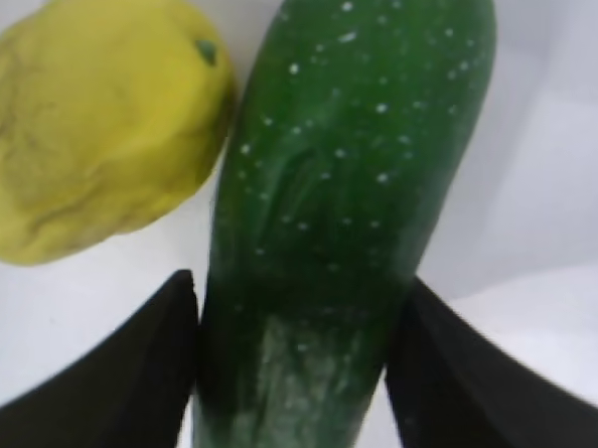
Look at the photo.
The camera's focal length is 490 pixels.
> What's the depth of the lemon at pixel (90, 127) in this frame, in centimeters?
8.6cm
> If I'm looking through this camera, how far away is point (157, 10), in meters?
0.092m
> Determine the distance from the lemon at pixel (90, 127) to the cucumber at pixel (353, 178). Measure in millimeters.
47mm
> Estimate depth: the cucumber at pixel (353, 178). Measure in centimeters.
8.2cm
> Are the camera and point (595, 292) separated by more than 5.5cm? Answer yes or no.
yes
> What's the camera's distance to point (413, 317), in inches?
3.8in
